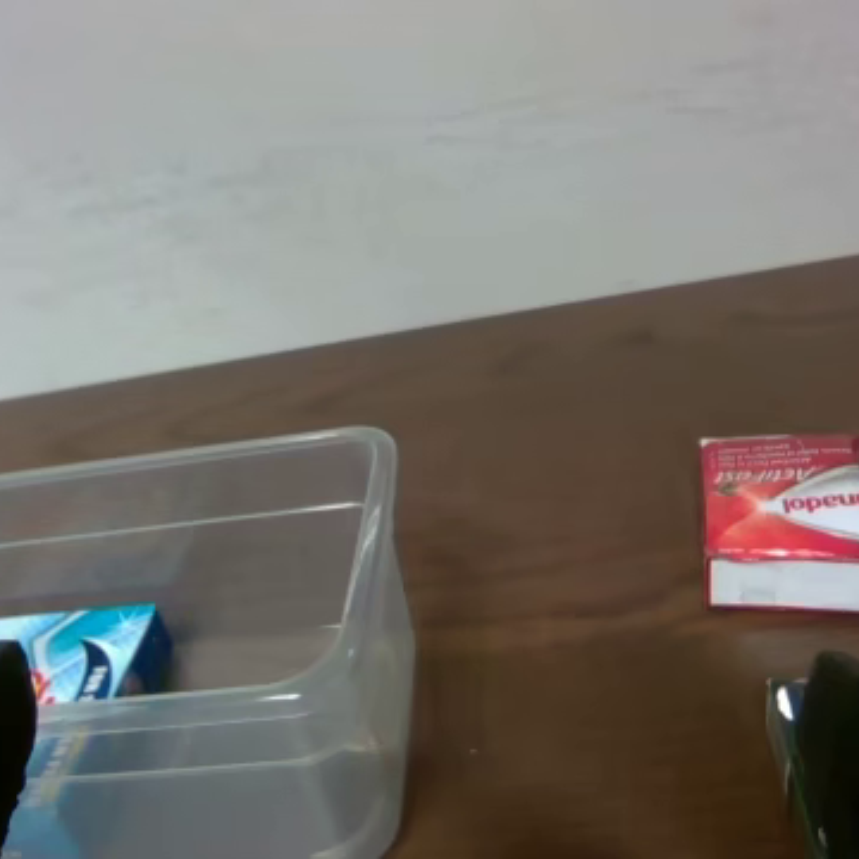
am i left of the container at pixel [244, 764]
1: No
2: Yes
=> 1
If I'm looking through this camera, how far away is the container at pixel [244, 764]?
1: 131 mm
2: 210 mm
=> 2
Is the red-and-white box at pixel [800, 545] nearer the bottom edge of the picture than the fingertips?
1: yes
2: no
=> 2
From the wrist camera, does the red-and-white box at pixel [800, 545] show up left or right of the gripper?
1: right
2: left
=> 1
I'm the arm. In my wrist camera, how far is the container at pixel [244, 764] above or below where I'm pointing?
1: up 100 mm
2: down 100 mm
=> 2
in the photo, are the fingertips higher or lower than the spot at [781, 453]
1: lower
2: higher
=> 1
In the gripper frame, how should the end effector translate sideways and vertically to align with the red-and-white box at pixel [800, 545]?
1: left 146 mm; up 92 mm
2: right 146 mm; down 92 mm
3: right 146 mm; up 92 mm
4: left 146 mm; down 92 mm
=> 2
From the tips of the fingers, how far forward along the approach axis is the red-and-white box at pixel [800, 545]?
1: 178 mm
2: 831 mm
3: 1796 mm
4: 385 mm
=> 1
